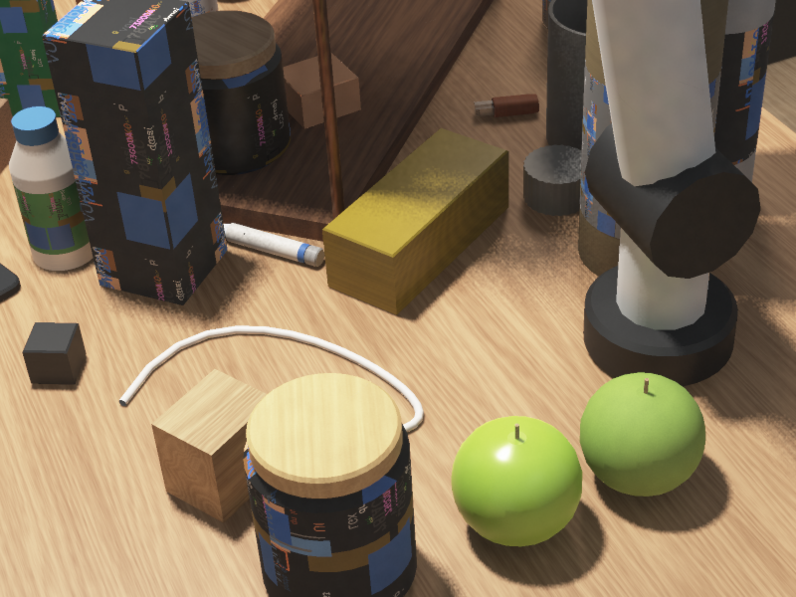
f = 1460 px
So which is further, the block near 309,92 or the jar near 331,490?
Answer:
block
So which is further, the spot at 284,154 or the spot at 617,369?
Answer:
spot at 284,154
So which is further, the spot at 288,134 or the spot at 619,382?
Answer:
spot at 288,134
